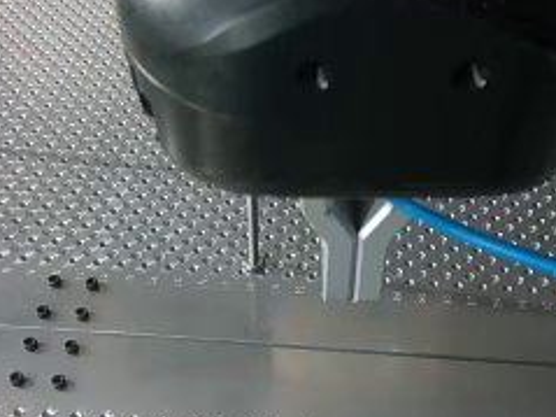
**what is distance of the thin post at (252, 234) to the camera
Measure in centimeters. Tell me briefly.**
Measured from the camera, the thin post at (252, 234) is 56.4 cm away.

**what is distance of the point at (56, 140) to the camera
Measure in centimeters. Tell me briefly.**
Measured from the camera, the point at (56, 140) is 70.3 cm away.

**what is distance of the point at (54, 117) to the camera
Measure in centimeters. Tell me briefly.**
Measured from the camera, the point at (54, 117) is 72.8 cm away.

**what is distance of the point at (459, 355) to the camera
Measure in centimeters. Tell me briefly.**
Measured from the camera, the point at (459, 355) is 53.0 cm away.

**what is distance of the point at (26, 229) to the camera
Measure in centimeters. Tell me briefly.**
Measured from the camera, the point at (26, 229) is 62.0 cm away.

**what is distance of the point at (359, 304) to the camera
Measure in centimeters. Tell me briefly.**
Measured from the camera, the point at (359, 304) is 56.4 cm away.

